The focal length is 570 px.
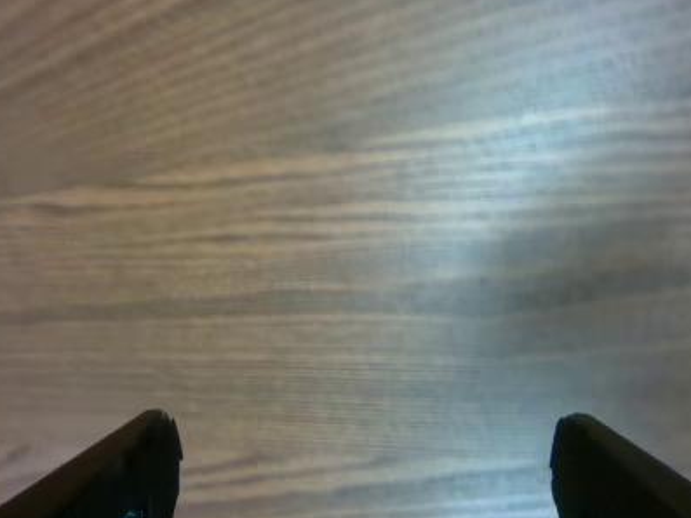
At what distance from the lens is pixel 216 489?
33.8 centimetres

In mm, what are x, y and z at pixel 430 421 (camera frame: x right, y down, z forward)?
(43, 82, 286)

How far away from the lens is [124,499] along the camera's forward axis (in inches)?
3.05

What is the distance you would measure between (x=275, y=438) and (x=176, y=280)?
0.347 feet

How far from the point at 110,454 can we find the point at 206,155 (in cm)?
25.5

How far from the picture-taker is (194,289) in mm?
326

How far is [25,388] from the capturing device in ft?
1.257

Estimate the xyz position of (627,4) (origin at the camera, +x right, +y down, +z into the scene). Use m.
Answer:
(0.120, -0.109, 0.231)

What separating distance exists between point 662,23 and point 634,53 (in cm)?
1.5

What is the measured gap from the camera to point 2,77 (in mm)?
357

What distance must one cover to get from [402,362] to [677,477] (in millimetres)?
220

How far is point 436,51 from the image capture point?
26.2cm

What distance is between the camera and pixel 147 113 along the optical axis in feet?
1.058

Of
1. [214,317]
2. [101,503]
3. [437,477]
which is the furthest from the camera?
[214,317]

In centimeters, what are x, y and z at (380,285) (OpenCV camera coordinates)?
(1.8, 1.3, 28.6)

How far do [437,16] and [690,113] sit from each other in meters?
0.118

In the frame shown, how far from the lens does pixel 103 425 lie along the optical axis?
36.3 cm

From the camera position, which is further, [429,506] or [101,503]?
[429,506]

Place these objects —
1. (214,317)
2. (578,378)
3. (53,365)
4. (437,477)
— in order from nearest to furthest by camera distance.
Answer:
(578,378) < (437,477) < (214,317) < (53,365)

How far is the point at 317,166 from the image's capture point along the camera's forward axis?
29.0 cm

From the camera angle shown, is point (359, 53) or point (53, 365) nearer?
point (359, 53)

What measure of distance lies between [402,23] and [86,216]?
221 millimetres

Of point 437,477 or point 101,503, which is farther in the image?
point 437,477
